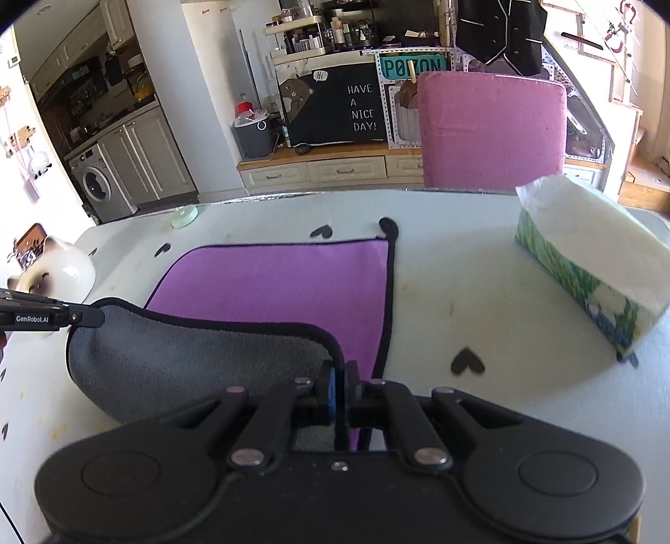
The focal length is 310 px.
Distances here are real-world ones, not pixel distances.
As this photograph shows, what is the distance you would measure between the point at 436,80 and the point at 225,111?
4.379 feet

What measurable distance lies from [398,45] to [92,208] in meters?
3.098

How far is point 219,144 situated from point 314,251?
1881 mm

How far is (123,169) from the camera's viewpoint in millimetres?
2037

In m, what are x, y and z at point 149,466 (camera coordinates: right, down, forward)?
(-0.039, 0.036, 0.047)

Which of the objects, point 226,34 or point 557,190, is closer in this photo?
point 557,190

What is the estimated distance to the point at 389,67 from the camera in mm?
1270

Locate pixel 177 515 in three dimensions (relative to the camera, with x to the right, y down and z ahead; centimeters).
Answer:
(-2.8, 3.8, 3.7)

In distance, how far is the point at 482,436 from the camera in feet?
0.197

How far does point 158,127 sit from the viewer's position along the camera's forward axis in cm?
172.8

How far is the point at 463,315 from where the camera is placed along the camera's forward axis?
250 millimetres

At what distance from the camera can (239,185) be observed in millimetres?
2016

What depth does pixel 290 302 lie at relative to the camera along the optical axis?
289 mm

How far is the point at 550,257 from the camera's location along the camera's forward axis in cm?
23.6

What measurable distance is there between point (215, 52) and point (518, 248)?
212.2 centimetres

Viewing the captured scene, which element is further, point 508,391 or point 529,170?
point 529,170

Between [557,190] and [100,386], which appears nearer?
[100,386]

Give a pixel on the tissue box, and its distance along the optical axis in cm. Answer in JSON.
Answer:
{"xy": [595, 275], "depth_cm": 18.1}
